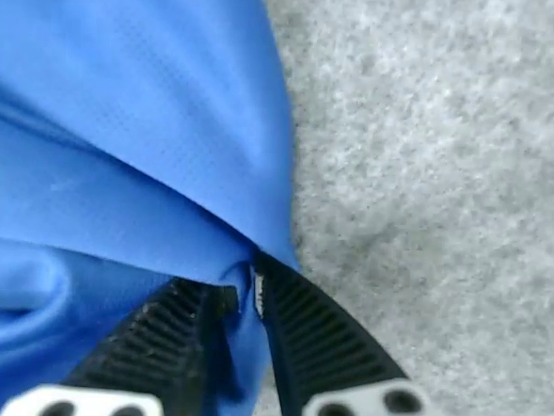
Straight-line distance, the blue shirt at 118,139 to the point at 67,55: 0.021 m.
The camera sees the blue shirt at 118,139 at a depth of 0.103 m.
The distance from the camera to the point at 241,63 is 0.096 m.
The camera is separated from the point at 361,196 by 0.117 m.
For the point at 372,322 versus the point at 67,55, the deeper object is the point at 372,322.
